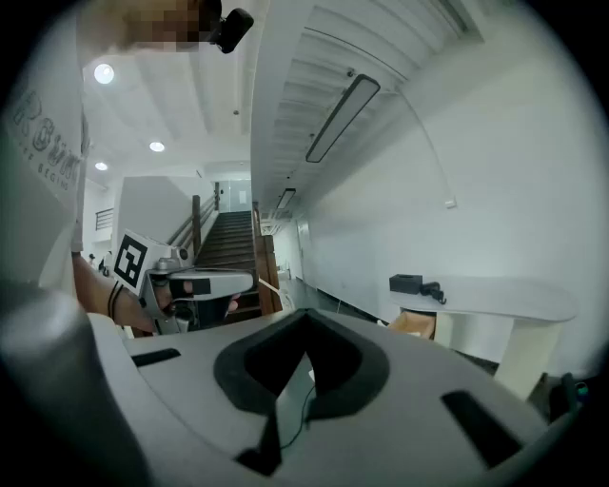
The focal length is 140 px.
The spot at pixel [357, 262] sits 1.98 metres from the camera.
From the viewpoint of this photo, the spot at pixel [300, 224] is 4.25 metres away.
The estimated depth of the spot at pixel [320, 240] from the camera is 3.08 metres.
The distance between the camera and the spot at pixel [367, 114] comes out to 1.29 metres.
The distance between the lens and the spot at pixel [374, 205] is 1.56 metres.
